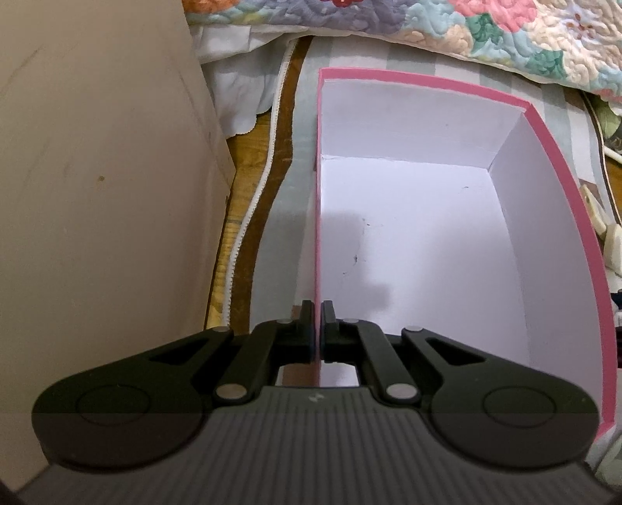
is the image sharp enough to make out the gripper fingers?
yes, reasonably sharp
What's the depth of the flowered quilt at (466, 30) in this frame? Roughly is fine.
229 millimeters
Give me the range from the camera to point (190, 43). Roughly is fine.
154 millimeters
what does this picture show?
A black two-fingered gripper is over the left edge of an open box or lid with a white interior, which sits on a striped mat on a wood floor near a floral quilt.
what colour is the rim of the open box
pink
